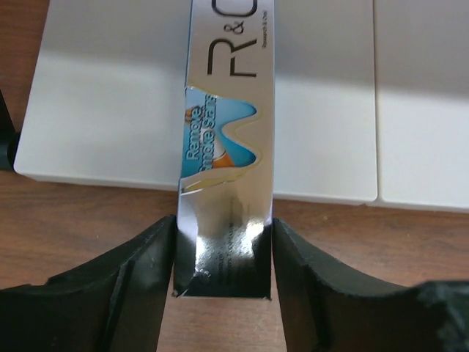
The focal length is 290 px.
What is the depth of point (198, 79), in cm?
14.9
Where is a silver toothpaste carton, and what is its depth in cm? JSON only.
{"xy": [222, 260], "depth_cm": 13.4}
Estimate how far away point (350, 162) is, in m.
0.189
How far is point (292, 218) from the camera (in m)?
0.206
